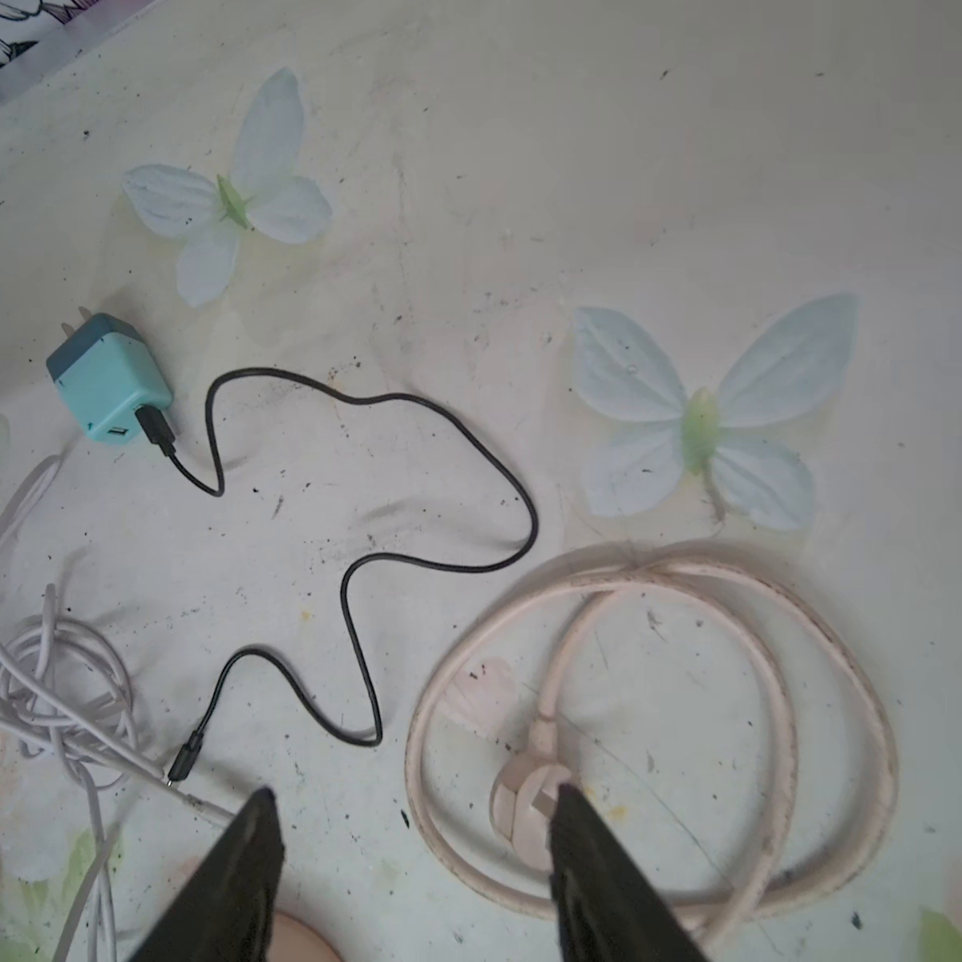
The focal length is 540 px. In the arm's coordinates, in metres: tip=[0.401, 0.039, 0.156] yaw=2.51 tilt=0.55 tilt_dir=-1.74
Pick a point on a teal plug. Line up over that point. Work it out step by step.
Teal plug: pixel (111, 382)
Where the gripper would land: (496, 639)
Gap right in the image: about -0.177 m
Gap up in the image: about 0.111 m
Image right, in the arm's axes = (cos(yaw), sin(yaw)) = (cos(2.51), sin(2.51)) = (-0.807, 0.590)
Image up, in the arm's axes = (-sin(yaw), cos(yaw)) = (-0.590, -0.807)
Move = gap right * image right + gap up * image up = -0.177 * (-0.807, 0.590) + 0.111 * (-0.590, -0.807) = (0.077, -0.194) m
Target = tip + move = (0.401, 0.039) + (0.077, -0.194) = (0.478, -0.155) m
Distance to move = sqrt(0.077^2 + (-0.194)^2) = 0.209 m
Lined up before the move (within 0.02 m)? 0.209 >= 0.02, so no
